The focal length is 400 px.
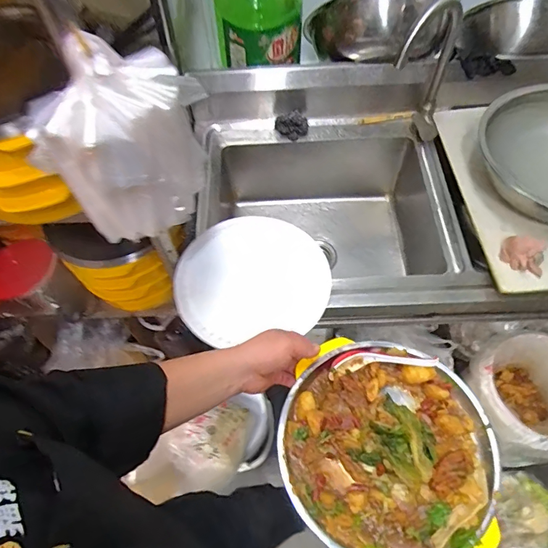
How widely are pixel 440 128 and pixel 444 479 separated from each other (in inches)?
32.68

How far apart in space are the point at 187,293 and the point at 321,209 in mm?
581

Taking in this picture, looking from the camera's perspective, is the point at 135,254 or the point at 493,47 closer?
the point at 135,254

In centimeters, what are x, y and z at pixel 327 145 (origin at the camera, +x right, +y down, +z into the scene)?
(14.5, -35.0, 109.9)

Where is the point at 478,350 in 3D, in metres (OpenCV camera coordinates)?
(0.654, 0.246, 1.291)

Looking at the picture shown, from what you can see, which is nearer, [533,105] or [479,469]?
[479,469]

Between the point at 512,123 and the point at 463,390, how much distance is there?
68.4 cm

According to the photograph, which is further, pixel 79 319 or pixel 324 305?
pixel 79 319

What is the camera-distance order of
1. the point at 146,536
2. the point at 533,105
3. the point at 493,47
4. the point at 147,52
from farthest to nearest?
the point at 493,47 → the point at 533,105 → the point at 147,52 → the point at 146,536

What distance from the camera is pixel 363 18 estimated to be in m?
0.952

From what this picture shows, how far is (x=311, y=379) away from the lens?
61.4 cm

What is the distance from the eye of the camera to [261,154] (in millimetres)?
1127

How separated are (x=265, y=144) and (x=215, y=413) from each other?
753 millimetres

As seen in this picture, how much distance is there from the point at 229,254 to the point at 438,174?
56.4cm

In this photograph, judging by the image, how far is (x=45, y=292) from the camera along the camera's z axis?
1.052 m

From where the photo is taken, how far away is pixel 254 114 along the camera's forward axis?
1.125 metres

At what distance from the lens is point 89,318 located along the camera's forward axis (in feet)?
3.603

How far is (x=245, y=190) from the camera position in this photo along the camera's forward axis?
122.9cm

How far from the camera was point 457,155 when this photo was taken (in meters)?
1.002

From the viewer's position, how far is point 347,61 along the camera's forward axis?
1.019 m

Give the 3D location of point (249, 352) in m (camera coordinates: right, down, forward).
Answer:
(-0.033, 0.104, 0.536)

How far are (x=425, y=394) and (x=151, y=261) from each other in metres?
0.621

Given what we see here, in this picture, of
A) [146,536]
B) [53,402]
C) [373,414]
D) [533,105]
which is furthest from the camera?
[533,105]
